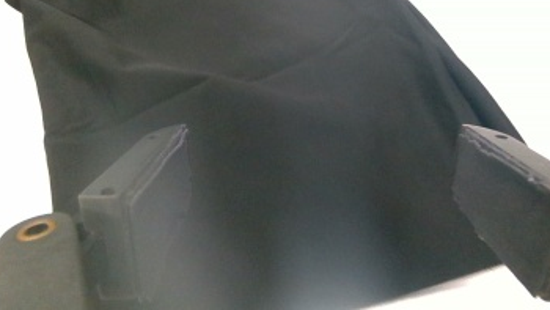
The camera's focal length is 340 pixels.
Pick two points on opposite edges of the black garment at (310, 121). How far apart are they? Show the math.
Actual size ~ 22.4 cm
Endpoints: (44, 121), (508, 121)
Apparent size = 508 - 44 = 464 px
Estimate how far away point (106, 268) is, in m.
0.062
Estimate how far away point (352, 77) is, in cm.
16.8
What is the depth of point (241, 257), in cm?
11.5
